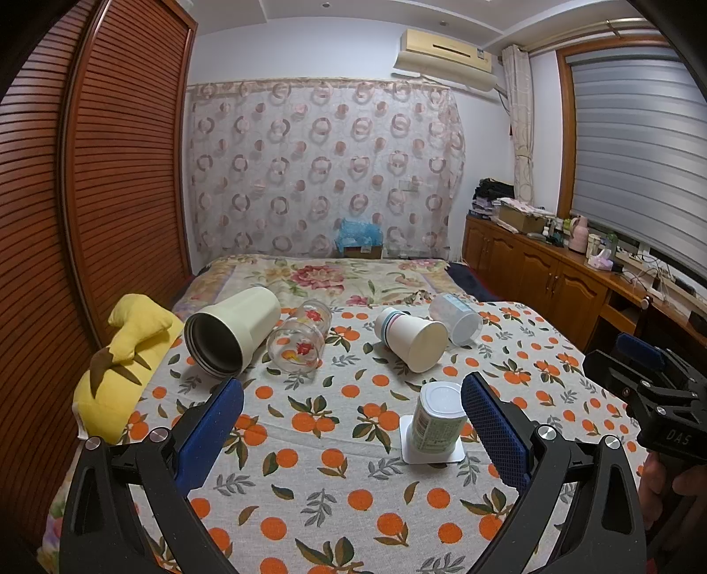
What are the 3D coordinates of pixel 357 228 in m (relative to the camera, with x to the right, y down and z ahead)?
(0.033, -0.592, 2.170)

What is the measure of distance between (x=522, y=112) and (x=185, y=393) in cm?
265.1

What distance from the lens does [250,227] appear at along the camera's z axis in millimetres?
2091

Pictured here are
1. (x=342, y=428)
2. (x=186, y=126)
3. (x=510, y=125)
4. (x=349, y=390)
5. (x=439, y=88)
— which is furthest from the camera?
(x=510, y=125)

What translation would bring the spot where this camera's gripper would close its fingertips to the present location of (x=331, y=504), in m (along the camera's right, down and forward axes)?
(-0.018, 0.135, 0.049)

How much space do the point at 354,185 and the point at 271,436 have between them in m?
2.126

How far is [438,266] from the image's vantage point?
1.575m

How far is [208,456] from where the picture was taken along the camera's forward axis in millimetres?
70

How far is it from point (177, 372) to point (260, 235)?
2.012 metres

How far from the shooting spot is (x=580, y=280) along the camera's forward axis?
1.084 meters

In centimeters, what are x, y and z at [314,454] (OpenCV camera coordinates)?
(-3.6, 14.5, 22.5)

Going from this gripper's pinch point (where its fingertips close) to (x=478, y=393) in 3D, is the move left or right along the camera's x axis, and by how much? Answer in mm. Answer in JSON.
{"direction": "right", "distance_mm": 49}

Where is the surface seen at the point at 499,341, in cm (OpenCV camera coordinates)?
(24.4, 6.9, 40.5)

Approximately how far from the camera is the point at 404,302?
109.8 centimetres

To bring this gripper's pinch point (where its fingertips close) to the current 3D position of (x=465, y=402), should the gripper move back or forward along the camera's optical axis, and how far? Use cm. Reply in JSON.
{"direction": "back", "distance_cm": 2.7}

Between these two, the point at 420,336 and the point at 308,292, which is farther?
the point at 308,292

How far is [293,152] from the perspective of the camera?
6.190ft

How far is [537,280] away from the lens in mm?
1439

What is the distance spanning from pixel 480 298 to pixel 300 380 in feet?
3.636

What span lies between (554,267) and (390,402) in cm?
155.2

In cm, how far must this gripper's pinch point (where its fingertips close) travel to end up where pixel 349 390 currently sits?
19.0

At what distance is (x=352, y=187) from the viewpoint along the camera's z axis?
2.080 m

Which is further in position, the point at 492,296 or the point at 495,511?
the point at 492,296

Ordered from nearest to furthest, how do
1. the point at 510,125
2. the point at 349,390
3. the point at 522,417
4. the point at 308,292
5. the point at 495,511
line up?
the point at 522,417
the point at 495,511
the point at 349,390
the point at 308,292
the point at 510,125

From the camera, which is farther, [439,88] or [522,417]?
[439,88]

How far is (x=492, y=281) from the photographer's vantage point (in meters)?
1.955

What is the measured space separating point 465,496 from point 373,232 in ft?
6.955
